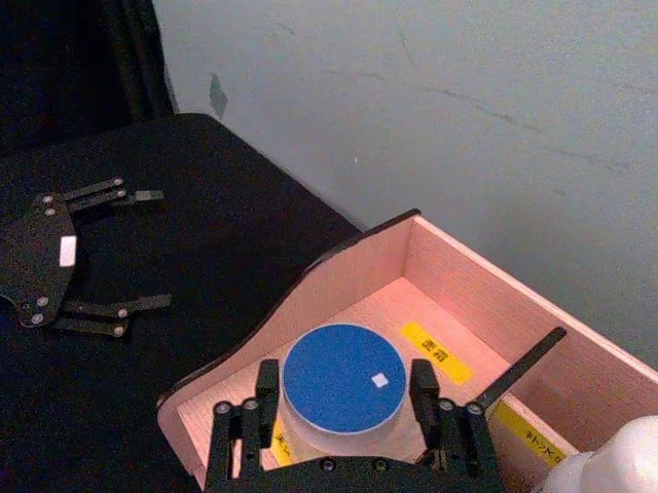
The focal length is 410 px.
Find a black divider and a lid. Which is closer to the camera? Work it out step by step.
Black divider: pixel (519, 365), depth ≈ 18.5 cm
Lid: pixel (343, 374), depth ≈ 15.3 cm
Comparison: 15.3 < 18.5
Closer to the camera: lid
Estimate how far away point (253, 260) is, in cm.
43.1
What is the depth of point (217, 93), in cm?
65.0
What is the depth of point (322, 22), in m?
0.388
